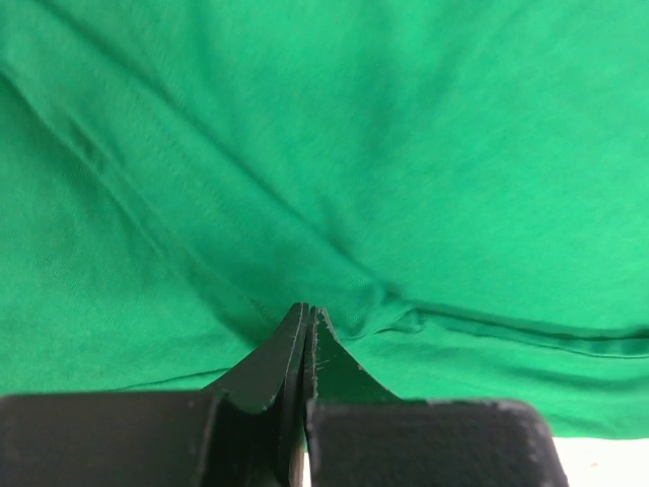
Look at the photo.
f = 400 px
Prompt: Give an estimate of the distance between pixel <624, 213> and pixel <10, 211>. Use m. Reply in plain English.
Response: The distance from pixel <624, 213> to pixel <10, 211> is 0.284 m.

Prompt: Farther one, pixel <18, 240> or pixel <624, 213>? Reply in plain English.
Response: Measured from the camera, the farther of pixel <18, 240> and pixel <624, 213> is pixel <624, 213>.

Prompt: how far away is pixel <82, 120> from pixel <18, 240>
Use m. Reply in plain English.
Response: Measured in 3D, the distance from pixel <18, 240> to pixel <82, 120> is 0.050 m.

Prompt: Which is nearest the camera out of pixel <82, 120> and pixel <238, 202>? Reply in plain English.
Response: When pixel <82, 120> and pixel <238, 202> are compared by distance to the camera, the closer is pixel <82, 120>.

